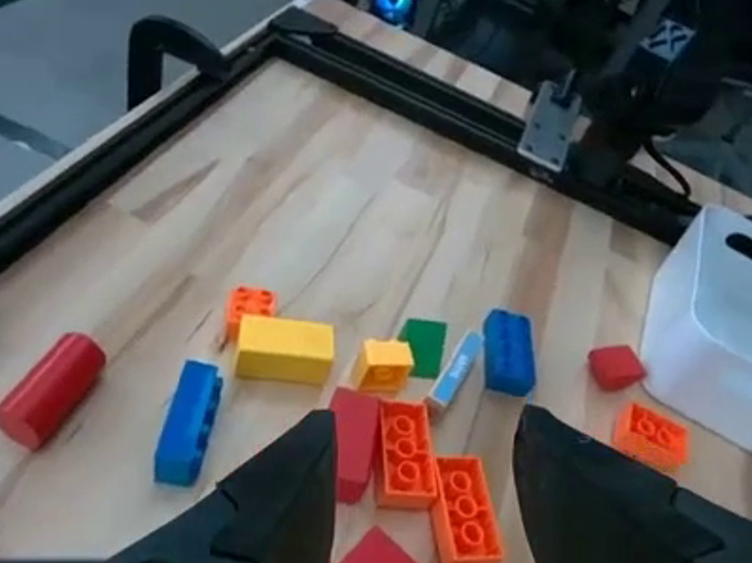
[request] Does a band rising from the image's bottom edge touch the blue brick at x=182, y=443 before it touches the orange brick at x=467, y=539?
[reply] no
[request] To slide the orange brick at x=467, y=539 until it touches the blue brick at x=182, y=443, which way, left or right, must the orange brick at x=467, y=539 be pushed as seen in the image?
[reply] left
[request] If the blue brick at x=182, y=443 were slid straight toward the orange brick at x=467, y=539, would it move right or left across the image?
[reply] right
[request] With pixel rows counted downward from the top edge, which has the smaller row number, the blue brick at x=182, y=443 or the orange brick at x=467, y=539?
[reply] the blue brick
